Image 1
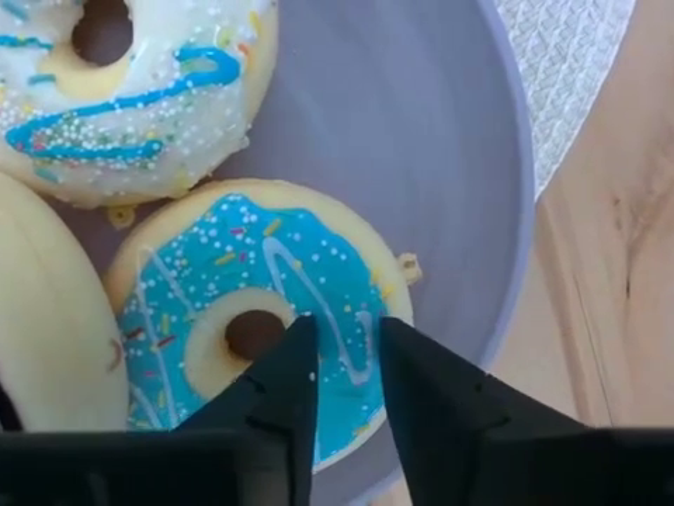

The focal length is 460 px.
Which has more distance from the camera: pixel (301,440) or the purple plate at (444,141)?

purple plate at (444,141)

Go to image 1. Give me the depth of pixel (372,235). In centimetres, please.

10.7

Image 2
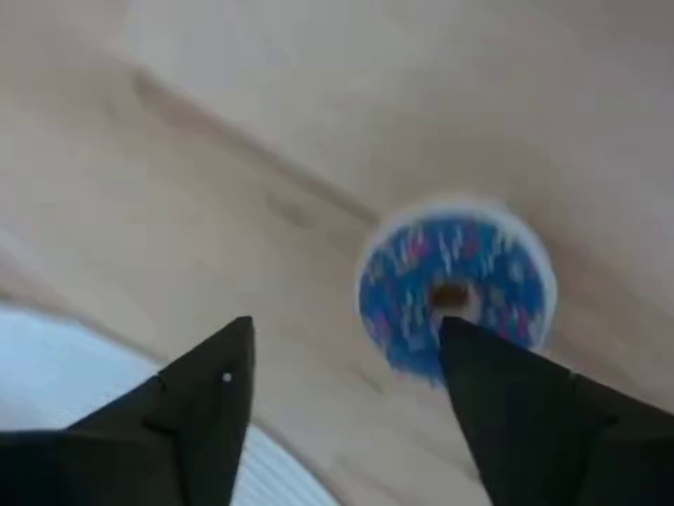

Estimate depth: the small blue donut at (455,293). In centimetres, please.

11.4

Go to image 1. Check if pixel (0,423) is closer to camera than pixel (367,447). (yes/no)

Yes

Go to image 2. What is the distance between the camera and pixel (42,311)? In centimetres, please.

16.7

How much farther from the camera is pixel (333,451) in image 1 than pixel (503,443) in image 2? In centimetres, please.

3.2

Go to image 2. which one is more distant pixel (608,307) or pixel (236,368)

pixel (608,307)

